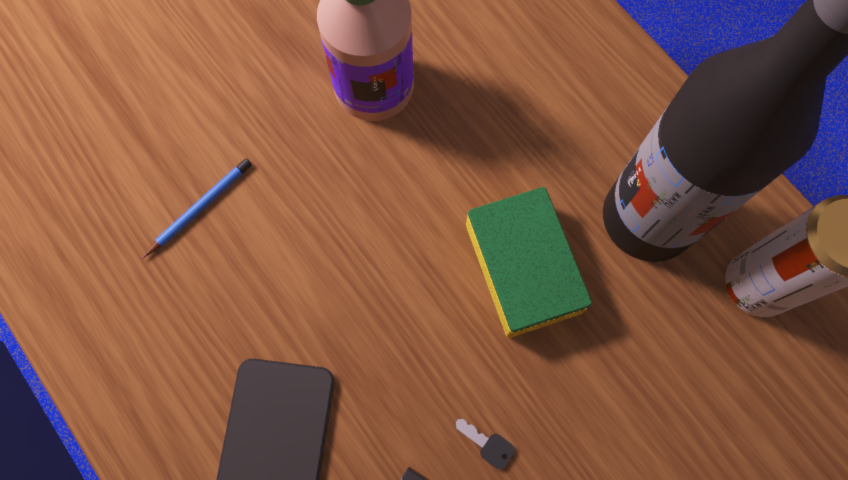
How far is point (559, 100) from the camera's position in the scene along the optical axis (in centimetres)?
61.1

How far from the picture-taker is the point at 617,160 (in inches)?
23.45

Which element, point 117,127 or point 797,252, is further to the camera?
point 117,127

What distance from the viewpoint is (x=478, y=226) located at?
0.545m

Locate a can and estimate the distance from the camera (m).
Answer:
(793, 262), 0.462 m

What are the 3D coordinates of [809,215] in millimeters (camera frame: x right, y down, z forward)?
(236, -15, 446)

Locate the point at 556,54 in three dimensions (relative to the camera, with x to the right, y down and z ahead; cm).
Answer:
(11.4, -15.9, 62.4)

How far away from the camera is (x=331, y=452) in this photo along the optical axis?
1.738 ft

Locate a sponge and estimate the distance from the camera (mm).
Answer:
(527, 262), 537 mm

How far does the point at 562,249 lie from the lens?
0.540 meters

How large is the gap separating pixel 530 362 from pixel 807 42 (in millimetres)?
303

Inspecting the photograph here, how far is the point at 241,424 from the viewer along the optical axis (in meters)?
0.528

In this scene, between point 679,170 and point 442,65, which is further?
point 442,65

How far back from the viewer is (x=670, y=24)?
1.433m

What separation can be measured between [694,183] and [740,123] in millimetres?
60

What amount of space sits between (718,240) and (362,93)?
303 mm

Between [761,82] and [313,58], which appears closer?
[761,82]

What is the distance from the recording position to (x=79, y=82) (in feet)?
2.021
